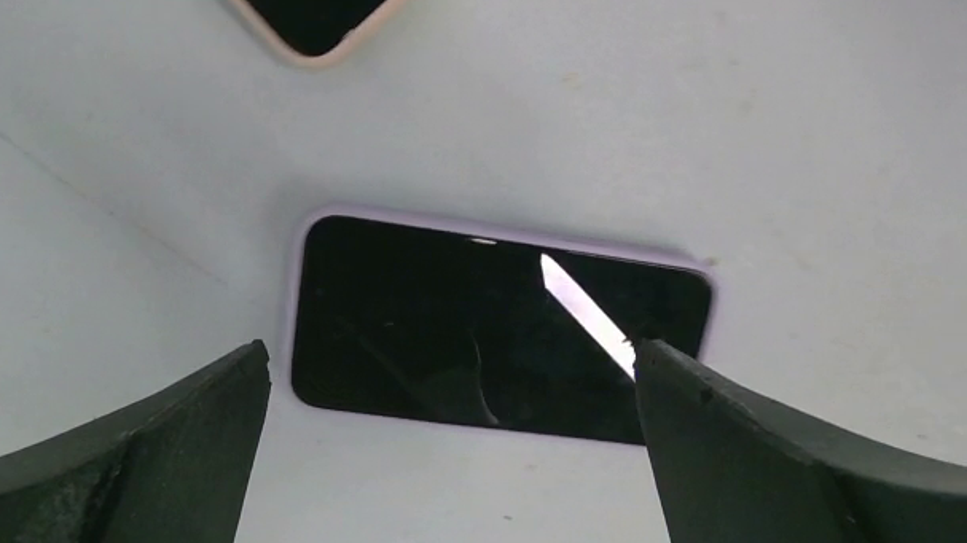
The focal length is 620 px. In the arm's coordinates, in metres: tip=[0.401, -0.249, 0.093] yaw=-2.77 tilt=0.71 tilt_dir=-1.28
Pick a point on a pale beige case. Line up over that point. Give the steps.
Pale beige case: pixel (373, 21)
Spot straight below the gripper: (444, 297)
Error right in the picture ≈ -0.022 m
Error up in the picture ≈ 0.090 m
Picture right, in the arm's axes = (cos(yaw), sin(yaw)) = (cos(-2.77), sin(-2.77)) = (-0.932, -0.363)
Picture up, in the arm's axes = (-sin(yaw), cos(yaw)) = (0.363, -0.932)
Move = error right × picture right + error up × picture up = -0.022 × (-0.932, -0.363) + 0.090 × (0.363, -0.932) = (0.053, -0.076) m
Target = tip + move = (0.401, -0.249) + (0.053, -0.076) = (0.454, -0.325) m
Distance to move = √(0.053² + (-0.076)²) = 0.093 m
Lined up before the move (within 0.02 m)? 0.093 ≥ 0.02, so no
